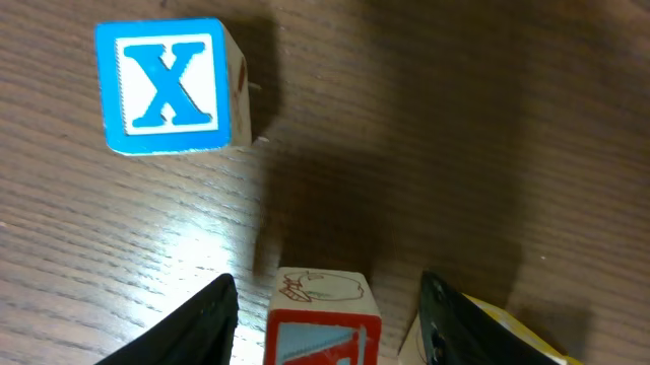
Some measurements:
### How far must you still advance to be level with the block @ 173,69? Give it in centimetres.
0.8 centimetres

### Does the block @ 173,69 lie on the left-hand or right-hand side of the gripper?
left

